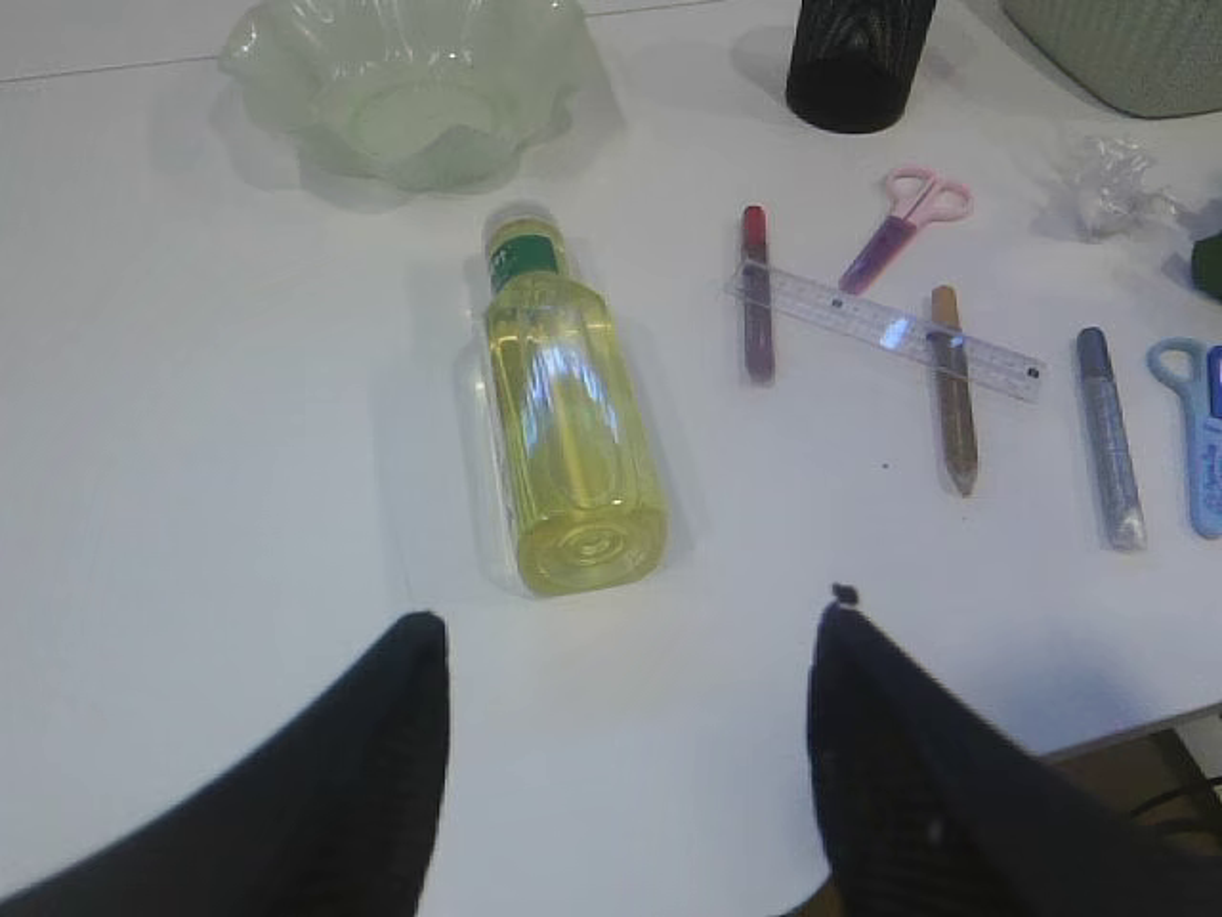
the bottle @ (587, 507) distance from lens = 360 millimetres.
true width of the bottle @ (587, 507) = 58 millimetres.
